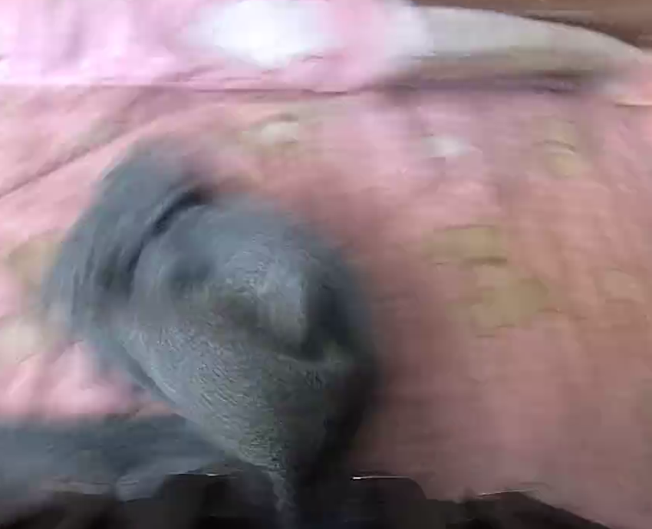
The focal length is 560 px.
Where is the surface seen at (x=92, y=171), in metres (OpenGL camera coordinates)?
(-0.095, 0.040, -0.217)

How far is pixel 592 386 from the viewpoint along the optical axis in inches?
7.72

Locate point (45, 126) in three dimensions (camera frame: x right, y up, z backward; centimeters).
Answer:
(-12.6, 6.6, -23.2)

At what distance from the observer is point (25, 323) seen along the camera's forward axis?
160 mm

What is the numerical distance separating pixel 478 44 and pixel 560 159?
0.09 m

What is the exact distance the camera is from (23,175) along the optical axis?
8.25 inches

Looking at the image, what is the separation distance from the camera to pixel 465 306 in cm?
20.8

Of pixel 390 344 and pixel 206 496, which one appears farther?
pixel 390 344

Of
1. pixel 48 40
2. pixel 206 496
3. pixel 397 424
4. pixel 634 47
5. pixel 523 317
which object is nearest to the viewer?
pixel 206 496

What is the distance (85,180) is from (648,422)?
24.3cm

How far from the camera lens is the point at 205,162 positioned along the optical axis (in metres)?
0.23

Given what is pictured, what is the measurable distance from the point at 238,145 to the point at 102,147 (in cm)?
5.9

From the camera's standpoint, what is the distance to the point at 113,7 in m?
0.27

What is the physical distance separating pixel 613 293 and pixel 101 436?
214 millimetres

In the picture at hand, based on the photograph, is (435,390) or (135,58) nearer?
(435,390)

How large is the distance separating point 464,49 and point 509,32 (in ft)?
0.13

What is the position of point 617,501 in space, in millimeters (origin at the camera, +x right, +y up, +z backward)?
(102, -79, -166)

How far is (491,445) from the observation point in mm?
172

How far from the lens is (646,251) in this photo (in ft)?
0.85

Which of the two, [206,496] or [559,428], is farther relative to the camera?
[559,428]

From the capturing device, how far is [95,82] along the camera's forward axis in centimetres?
25.8

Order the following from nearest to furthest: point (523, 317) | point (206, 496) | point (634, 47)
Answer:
point (206, 496) < point (523, 317) < point (634, 47)

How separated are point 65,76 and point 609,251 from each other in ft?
0.93
